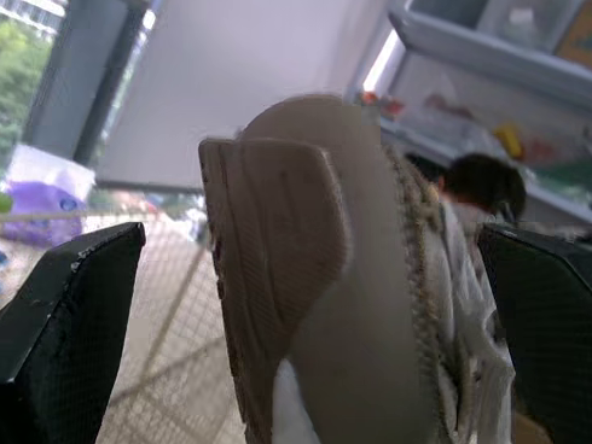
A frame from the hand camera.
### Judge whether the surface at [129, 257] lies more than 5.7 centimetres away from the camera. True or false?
true

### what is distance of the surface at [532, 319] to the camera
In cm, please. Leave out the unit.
8.5

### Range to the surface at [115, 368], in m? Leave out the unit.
0.086

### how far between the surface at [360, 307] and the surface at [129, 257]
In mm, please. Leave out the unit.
48

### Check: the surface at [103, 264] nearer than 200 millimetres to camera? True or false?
true

